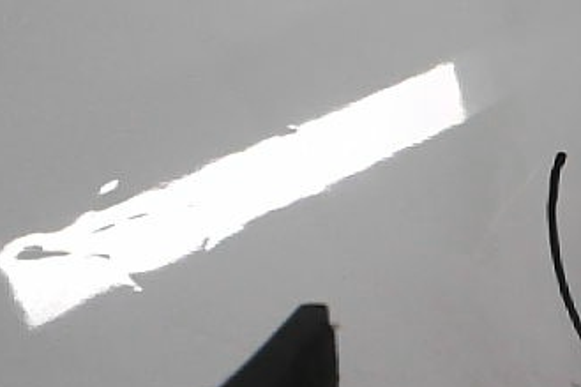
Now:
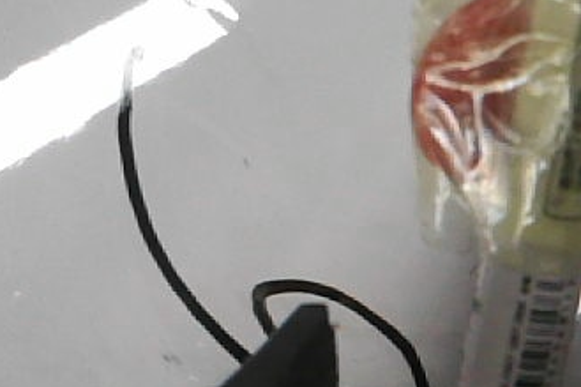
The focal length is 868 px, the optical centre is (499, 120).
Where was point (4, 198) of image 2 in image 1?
[479, 248]
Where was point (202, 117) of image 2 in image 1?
out of view
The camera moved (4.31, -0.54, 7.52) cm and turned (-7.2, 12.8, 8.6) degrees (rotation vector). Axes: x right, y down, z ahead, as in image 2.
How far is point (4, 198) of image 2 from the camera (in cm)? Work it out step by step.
In image 1: (479, 248)
Lens distortion: too large to triangulate
Depth by eye: about 18.6 cm
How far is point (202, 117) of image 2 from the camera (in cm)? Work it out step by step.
In image 1: out of view, so can't triangulate
Depth by eye: about 21.1 cm
